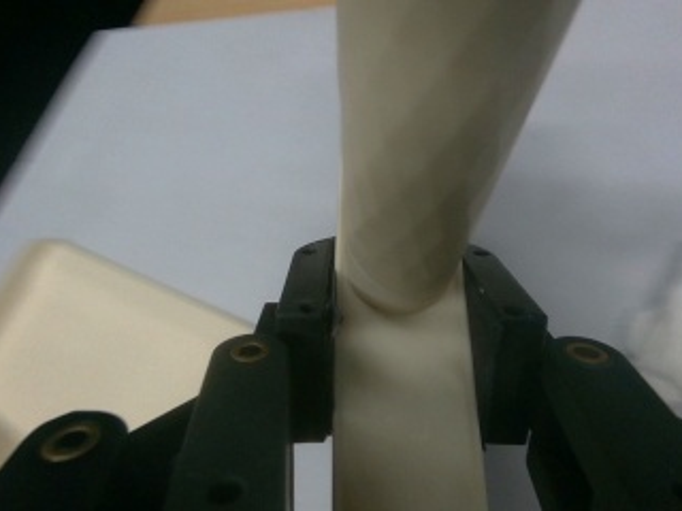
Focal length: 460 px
1. Could you estimate how much farther the surface at (538, 248) is from the camera than the surface at (271, 331)?
1. 92 mm 2. 64 mm
1. 92 mm
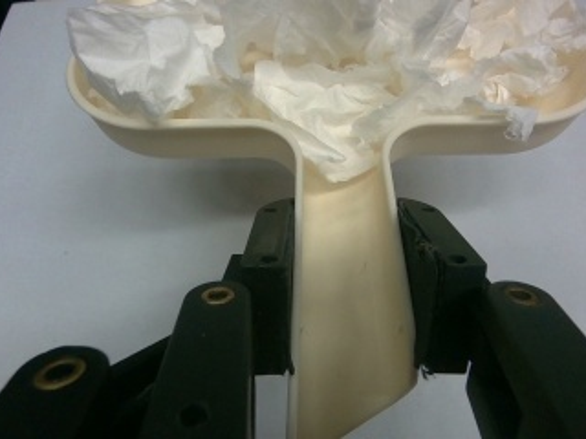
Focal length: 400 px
2. Could you estimate how much farther the surface at (17, 331) is from the camera than the surface at (77, 72)?
1. 61 mm 2. 126 mm 3. 43 mm 4. 88 mm
1. 61 mm
